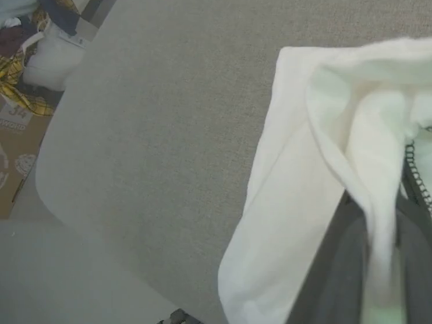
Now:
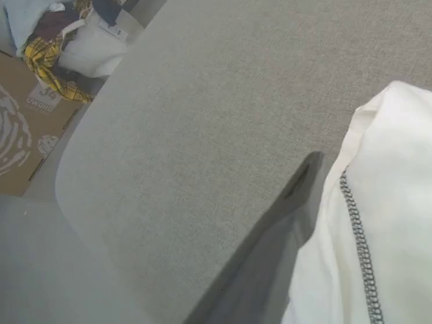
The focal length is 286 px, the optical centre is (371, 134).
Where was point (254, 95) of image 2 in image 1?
[203, 59]
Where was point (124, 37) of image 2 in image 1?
[86, 45]
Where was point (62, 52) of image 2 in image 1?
[24, 68]
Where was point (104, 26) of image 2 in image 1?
[64, 37]
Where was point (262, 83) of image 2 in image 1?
[210, 48]
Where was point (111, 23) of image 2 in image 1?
[71, 32]
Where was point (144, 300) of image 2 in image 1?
[126, 250]
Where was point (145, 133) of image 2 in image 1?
[111, 113]
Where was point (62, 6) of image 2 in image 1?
[18, 21]
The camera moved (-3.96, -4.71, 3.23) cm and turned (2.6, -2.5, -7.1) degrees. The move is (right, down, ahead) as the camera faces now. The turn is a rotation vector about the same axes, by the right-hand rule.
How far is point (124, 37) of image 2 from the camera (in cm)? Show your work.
Match in image 1: (86, 45)
Lens distortion: too large to triangulate
Depth ≈ 120.1 cm
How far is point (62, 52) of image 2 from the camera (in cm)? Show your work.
Match in image 1: (24, 68)
Lens distortion: too large to triangulate
Depth ≈ 105.7 cm
